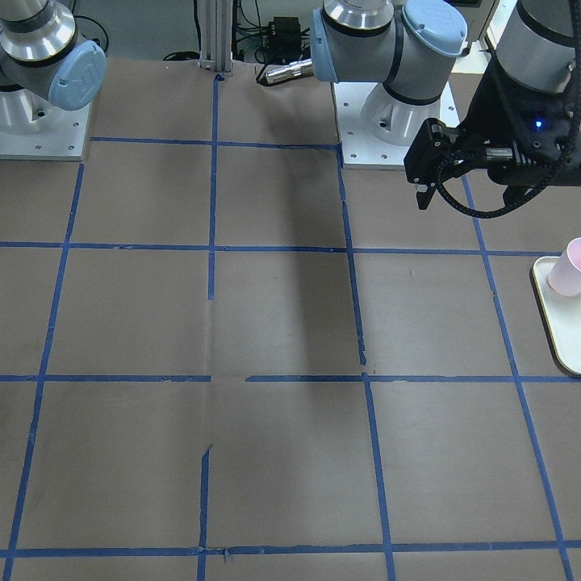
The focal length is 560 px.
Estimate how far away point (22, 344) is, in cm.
86.5
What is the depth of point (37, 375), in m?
0.84
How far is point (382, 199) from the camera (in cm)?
104.1
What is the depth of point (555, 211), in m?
1.05
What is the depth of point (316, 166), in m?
1.08
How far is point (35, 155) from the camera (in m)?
1.04
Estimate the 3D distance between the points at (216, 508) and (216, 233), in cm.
45.7
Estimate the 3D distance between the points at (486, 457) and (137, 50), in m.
2.06
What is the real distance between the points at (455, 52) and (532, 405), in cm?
58.9
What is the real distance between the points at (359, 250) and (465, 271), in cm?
18.6
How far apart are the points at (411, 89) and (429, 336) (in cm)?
44.3
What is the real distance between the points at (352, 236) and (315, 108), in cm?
32.4
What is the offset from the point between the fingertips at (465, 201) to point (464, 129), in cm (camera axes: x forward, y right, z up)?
-8.7, -3.3, 4.9
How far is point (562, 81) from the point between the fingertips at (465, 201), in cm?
18.2
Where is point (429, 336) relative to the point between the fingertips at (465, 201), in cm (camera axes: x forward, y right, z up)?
32.1, 6.3, -16.3
